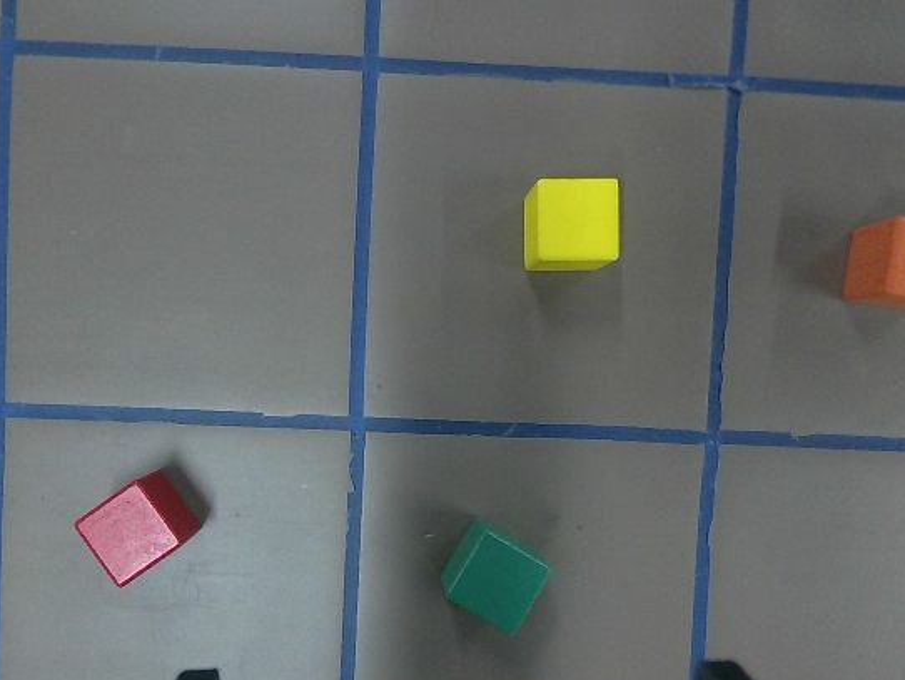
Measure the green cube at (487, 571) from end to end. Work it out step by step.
Real size ≈ 5.6 cm
Edges: (455, 553), (535, 599)
Size in pixels = √((535 − 455)² + (599 − 553)²) = 92 px
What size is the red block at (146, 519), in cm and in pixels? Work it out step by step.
Real size ≈ 6.2 cm
Edges: (97, 555), (180, 496)
Size in pixels = √((180 − 97)² + (555 − 496)²) = 102 px
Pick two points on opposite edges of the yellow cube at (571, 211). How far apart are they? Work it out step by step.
Real size ≈ 5.4 cm
Edges: (571, 179), (571, 269)
Size in pixels = 269 − 179 = 90 px
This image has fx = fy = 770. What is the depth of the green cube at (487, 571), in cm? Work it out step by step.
Distance = focal length × real size / size in pixels = 770 × 5.6 / 92 = 46.9 cm
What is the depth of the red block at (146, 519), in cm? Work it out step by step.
Distance = focal length × real size / size in pixels = 770 × 6.2 / 102 = 46.8 cm
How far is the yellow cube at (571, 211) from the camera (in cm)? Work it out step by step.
Distance = focal length × real size / size in pixels = 770 × 5.4 / 90 = 46.2 cm
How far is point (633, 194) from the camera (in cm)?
51.9
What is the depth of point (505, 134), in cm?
51.5
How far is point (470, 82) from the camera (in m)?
0.514
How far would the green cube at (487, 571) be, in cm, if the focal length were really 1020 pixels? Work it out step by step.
Distance = focal length × real size / size in pixels = 1020 × 5.6 / 92 = 62.1 cm
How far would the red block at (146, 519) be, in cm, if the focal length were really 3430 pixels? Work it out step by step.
Distance = focal length × real size / size in pixels = 3430 × 6.2 / 102 = 208.5 cm
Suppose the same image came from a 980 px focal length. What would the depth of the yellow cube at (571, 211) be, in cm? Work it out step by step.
Distance = focal length × real size / size in pixels = 980 × 5.4 / 90 = 58.8 cm
